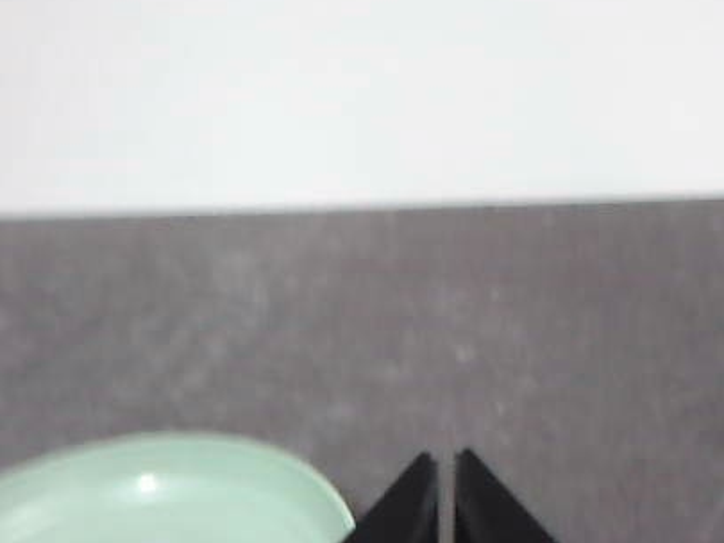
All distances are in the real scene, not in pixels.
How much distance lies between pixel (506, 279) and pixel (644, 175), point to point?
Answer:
Approx. 0.206m.
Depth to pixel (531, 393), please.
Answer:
Approx. 0.433m.
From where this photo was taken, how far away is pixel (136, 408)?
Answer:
Approx. 0.468m.
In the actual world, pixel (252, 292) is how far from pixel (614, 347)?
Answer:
Approx. 0.267m.
